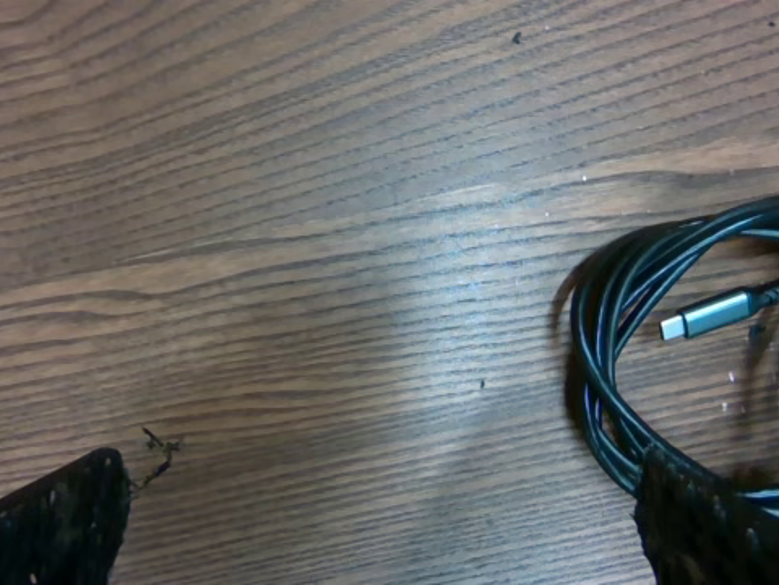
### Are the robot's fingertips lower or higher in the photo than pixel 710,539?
Higher.

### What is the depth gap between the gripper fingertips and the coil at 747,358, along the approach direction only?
About 8.8 centimetres.

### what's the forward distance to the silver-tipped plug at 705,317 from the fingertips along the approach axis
About 8.0 centimetres.

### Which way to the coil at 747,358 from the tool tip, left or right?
Right.

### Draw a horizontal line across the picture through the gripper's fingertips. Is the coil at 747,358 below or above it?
Above.

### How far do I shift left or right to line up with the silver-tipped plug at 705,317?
Right: 10.4 centimetres.

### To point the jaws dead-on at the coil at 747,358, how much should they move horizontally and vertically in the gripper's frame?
Right: 12.9 centimetres, down: 3.1 centimetres.

